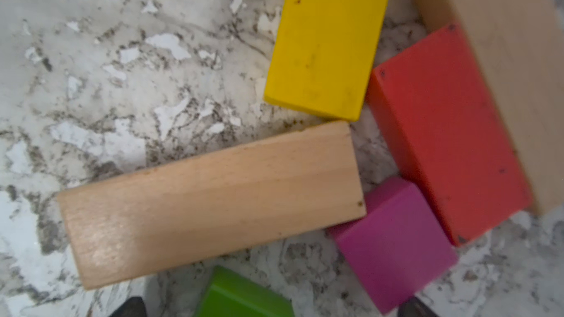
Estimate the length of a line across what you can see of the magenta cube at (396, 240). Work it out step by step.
Real size ≈ 3.0 cm
Endpoints: (352, 269), (434, 216)
Size in the image = √((434 - 352)² + (269 - 216)²) = 98 px
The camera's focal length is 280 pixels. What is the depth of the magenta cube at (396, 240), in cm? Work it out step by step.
Distance = focal length × real size / size in the image = 280 × 3.0 / 98 = 8.6 cm
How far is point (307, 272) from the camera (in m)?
0.103
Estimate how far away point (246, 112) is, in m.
0.097
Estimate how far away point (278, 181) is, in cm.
8.5
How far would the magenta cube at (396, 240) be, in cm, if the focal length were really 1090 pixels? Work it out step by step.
Distance = focal length × real size / size in the image = 1090 × 3.0 / 98 = 33.4 cm
